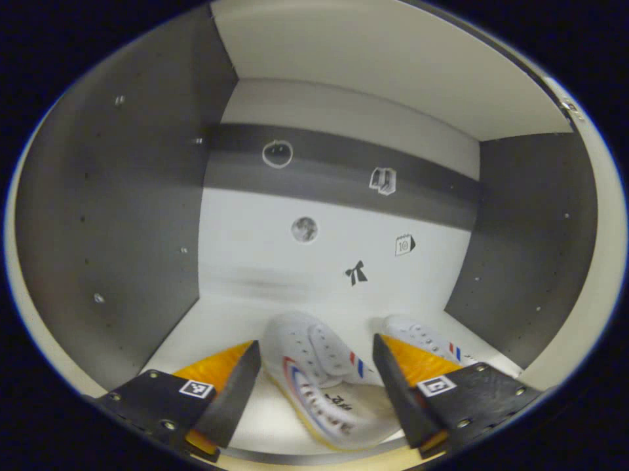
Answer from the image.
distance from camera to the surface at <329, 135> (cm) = 28
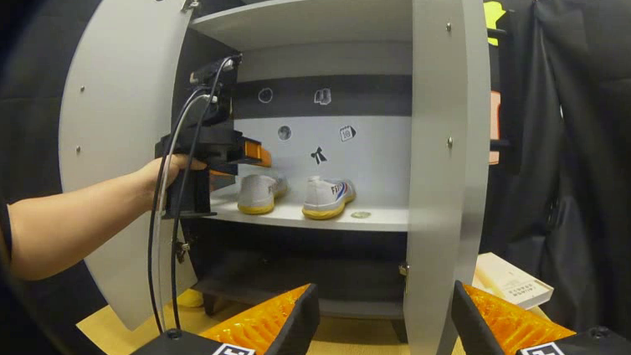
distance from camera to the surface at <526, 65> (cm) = 75
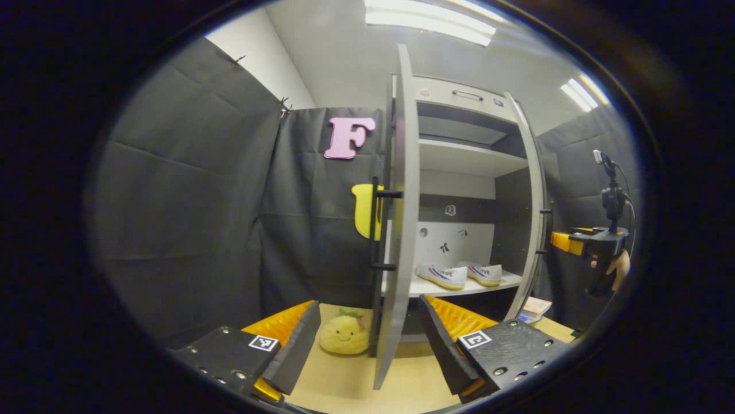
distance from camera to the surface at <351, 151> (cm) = 113
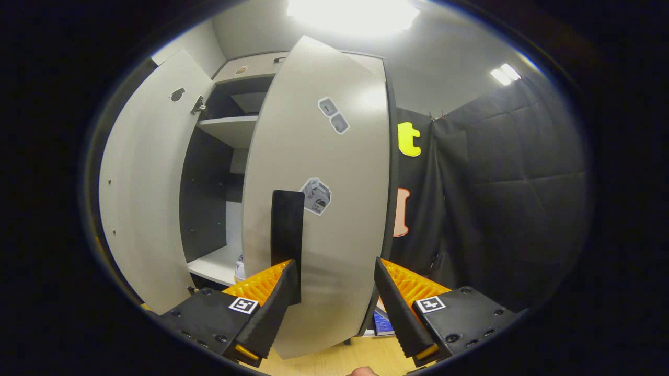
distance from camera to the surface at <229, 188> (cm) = 53
